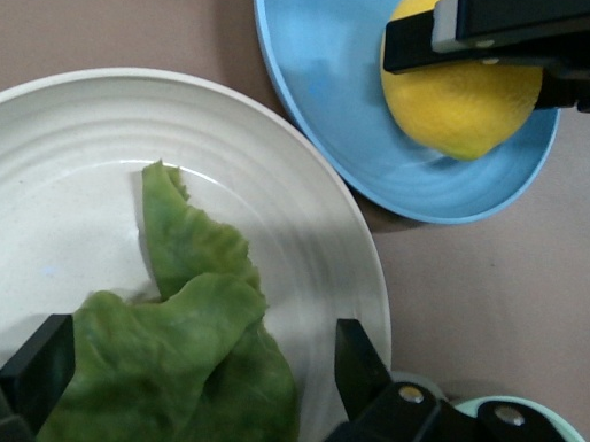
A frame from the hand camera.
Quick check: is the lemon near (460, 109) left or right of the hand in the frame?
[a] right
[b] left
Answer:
[a]
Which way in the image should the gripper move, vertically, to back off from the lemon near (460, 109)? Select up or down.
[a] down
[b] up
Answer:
[a]
